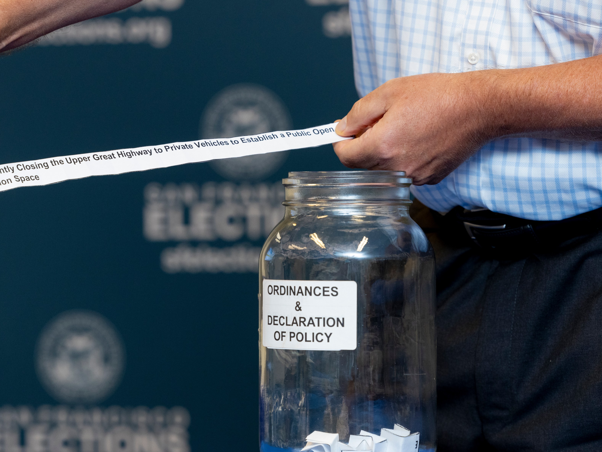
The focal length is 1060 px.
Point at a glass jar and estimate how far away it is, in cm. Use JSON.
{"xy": [348, 330], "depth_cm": 82.4}
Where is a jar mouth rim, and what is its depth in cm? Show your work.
Position in the image: (347, 178)
Edges: (283, 181), (411, 178)
Apparent span = √((411 − 283)² + (181 − 178)²) = 128 px
Physical span ≈ 10.7 cm
Distance from the camera = focal length × physical span / apparent span = 1060 × 10.7 / 128 = 88.6 cm
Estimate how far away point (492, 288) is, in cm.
108.2
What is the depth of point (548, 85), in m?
0.91
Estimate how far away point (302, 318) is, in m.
0.83
